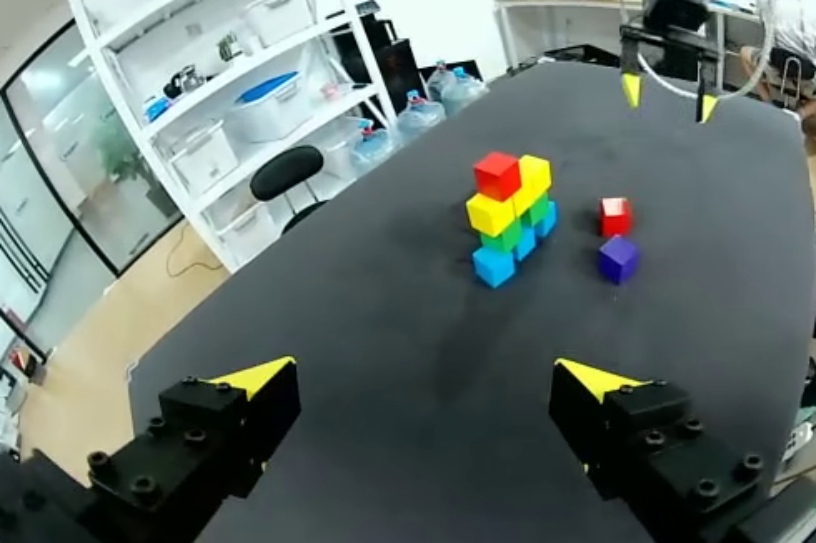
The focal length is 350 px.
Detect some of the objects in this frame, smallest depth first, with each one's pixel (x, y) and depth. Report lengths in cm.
1. red cube: [498, 175], 28.9 cm
2. purple cube: [618, 259], 29.2 cm
3. yellow cube: [490, 217], 30.6 cm
4. yellow cube: [537, 177], 32.6 cm
5. green cube: [507, 240], 32.9 cm
6. red cube: [615, 214], 33.3 cm
7. blue cube: [495, 267], 33.5 cm
8. blue cube: [527, 244], 36.0 cm
9. black chair: [290, 169], 124.8 cm
10. white storage shelf: [242, 67], 125.6 cm
11. white plastic bin: [205, 157], 126.5 cm
12. white plastic bin: [272, 110], 136.2 cm
13. white storage shelf: [252, 157], 141.0 cm
14. white plastic bin: [255, 229], 152.3 cm
15. clear plastic water bottle: [422, 114], 169.9 cm

